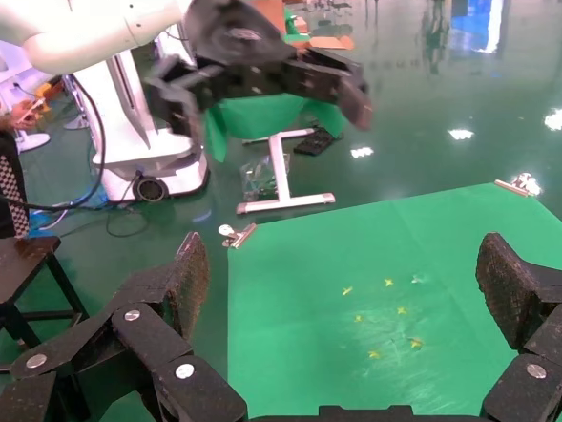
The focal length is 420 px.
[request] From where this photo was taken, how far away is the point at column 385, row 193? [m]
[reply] 2.028 m
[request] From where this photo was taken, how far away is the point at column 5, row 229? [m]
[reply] 1.693 m
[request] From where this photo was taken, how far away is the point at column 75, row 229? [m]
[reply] 2.351 m
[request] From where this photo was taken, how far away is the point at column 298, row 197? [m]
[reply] 2.194 m
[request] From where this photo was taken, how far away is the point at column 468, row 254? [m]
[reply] 0.663 m
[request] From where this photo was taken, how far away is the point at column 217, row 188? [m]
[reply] 2.553 m
